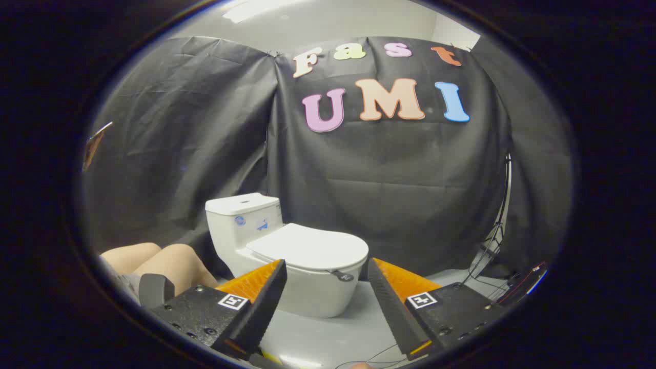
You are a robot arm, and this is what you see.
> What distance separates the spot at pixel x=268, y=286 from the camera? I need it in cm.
9.2 centimeters.
